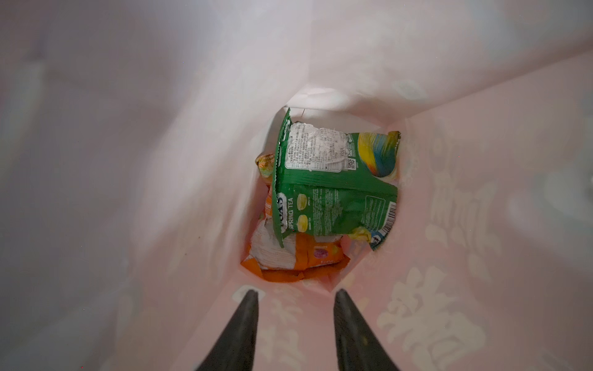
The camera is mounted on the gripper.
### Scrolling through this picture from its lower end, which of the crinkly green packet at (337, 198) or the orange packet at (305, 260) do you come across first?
The orange packet

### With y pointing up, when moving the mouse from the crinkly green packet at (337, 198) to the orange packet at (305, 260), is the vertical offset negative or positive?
Negative

